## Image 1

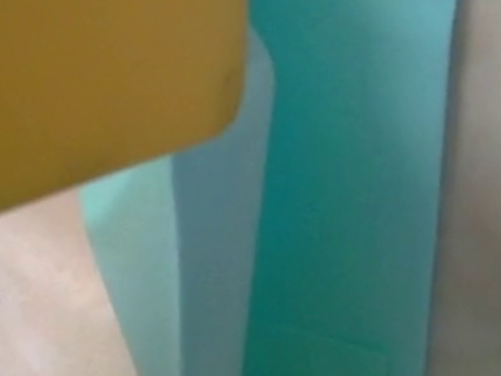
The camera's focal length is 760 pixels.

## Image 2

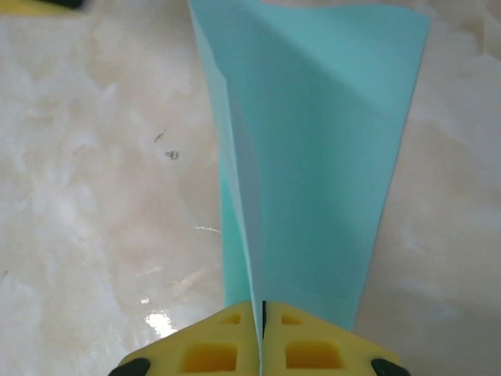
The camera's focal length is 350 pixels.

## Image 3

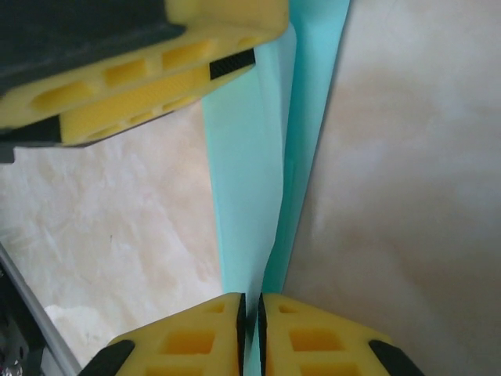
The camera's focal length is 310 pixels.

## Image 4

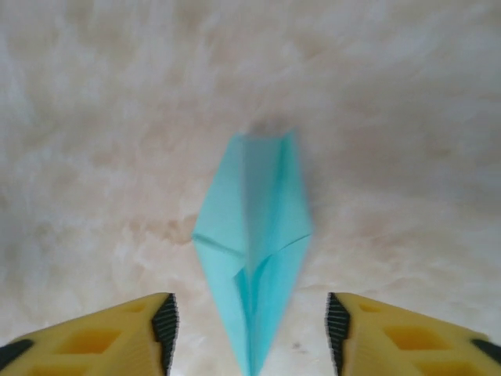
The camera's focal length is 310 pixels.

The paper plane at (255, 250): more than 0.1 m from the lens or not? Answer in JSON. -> {"result": true}
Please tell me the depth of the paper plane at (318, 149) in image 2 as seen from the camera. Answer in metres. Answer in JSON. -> {"result_m": 0.116}
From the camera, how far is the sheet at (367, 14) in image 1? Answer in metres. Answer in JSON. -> {"result_m": 0.088}
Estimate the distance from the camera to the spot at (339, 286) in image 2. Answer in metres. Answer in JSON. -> {"result_m": 0.104}
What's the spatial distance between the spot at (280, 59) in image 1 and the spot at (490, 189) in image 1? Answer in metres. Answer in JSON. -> {"result_m": 0.029}
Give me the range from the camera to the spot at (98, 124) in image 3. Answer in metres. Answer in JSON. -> {"result_m": 0.084}
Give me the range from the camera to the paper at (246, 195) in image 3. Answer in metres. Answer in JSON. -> {"result_m": 0.100}
